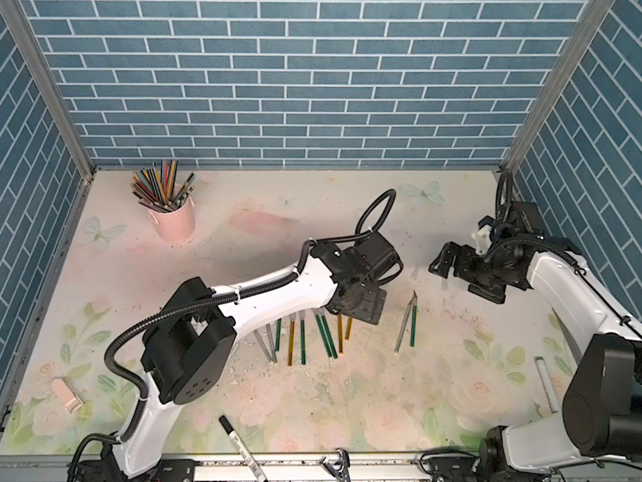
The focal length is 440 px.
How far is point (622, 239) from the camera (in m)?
0.861
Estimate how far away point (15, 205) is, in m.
0.937
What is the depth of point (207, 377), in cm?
51.0
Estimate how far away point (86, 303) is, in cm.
97.6
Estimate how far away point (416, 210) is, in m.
1.158
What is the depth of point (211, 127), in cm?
116.9
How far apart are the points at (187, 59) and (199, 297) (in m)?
0.676
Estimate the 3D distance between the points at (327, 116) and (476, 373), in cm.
67.6
